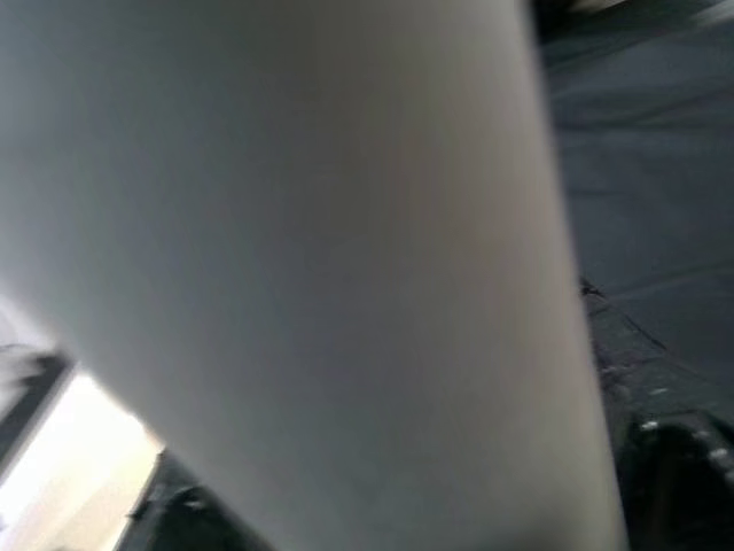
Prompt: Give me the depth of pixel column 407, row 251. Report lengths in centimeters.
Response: 5.0 centimeters.

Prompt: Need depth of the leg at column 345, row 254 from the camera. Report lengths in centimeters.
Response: 4.8 centimeters.

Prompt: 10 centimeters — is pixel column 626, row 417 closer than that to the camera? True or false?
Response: True.

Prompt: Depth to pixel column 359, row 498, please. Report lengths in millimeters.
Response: 63 millimeters.

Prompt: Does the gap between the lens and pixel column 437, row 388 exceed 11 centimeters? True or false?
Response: False.

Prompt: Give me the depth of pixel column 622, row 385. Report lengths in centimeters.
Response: 6.4 centimeters.

